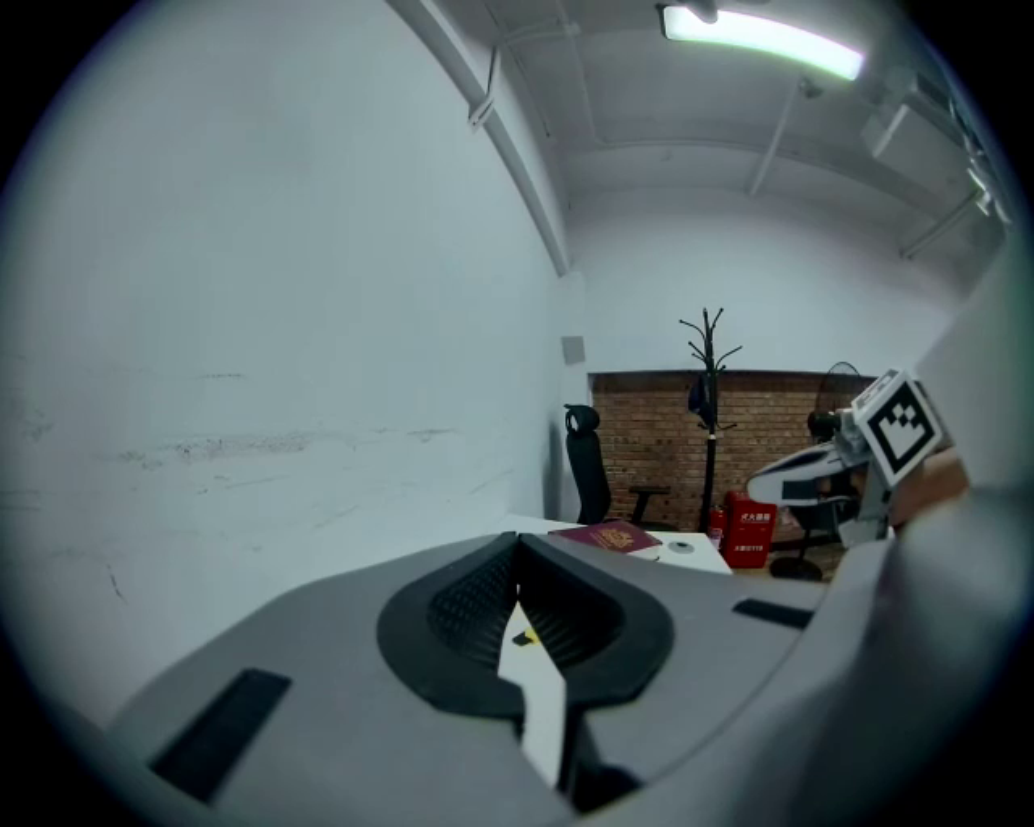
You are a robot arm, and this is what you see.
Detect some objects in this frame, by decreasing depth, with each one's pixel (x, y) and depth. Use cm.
red fire extinguisher: [718, 517], 142.5 cm
black office chair: [584, 449], 124.6 cm
black coat rack: [708, 409], 123.8 cm
dark red book: [617, 537], 52.3 cm

